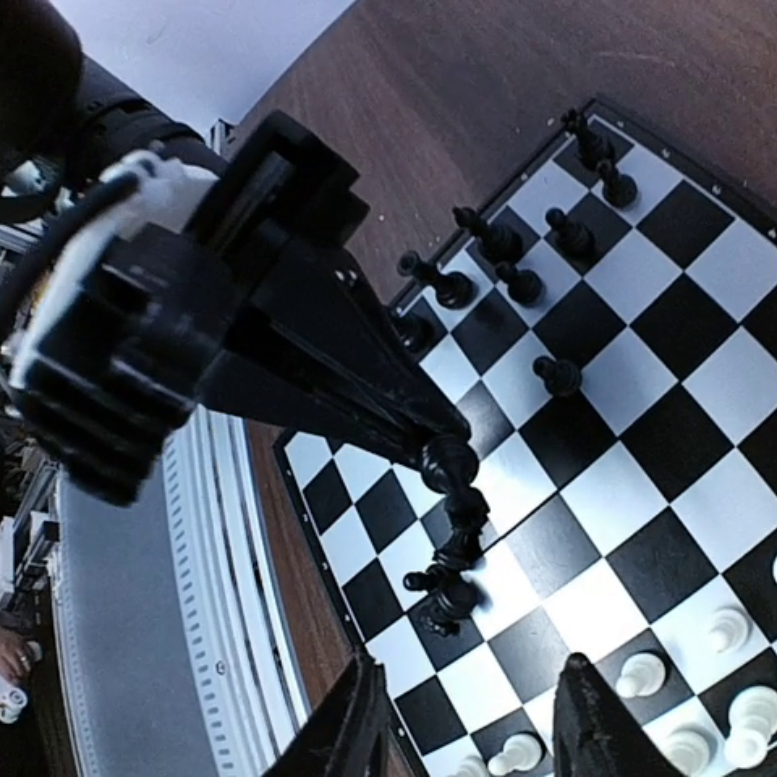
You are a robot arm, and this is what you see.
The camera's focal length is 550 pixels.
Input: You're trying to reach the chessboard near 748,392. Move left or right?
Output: right
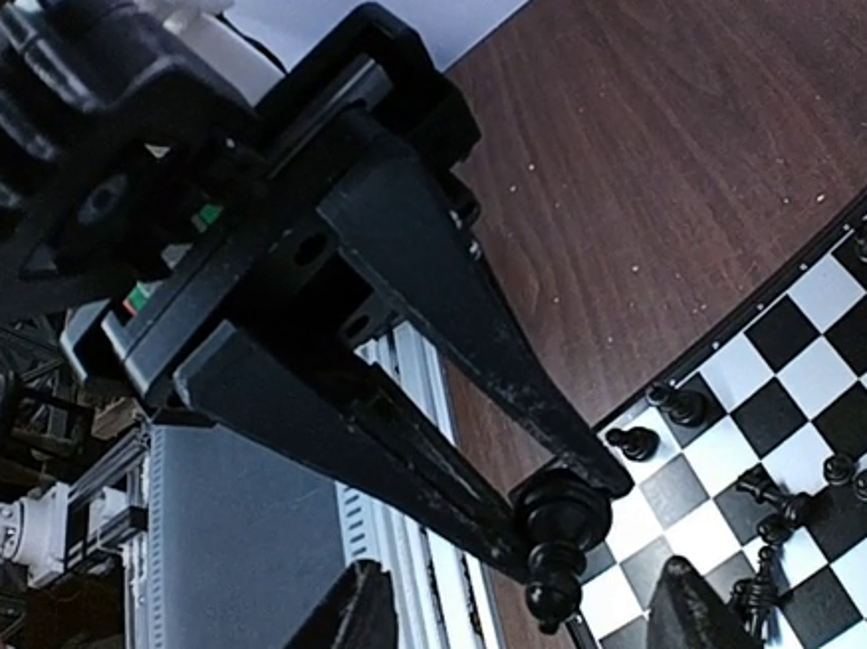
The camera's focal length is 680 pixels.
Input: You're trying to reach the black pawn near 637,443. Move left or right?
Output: right
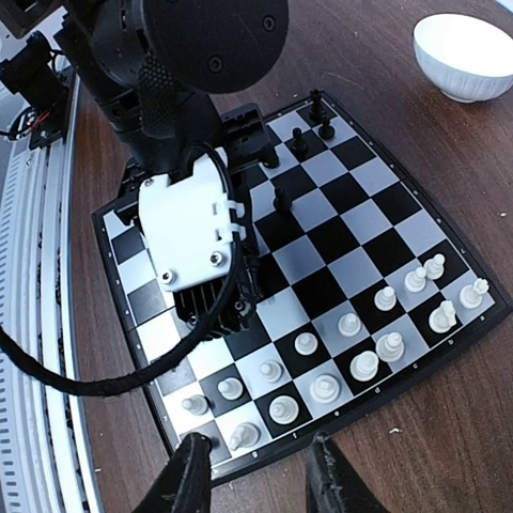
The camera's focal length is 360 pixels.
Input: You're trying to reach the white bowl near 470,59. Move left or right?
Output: right
